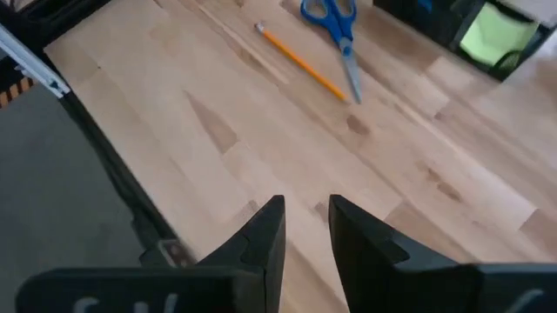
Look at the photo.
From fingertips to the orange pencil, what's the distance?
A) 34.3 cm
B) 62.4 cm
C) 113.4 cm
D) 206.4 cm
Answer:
A
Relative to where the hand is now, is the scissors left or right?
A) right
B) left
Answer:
A
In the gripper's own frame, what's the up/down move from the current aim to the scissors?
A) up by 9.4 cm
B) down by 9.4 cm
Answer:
A
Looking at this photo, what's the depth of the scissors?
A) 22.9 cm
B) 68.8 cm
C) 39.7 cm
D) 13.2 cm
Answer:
C
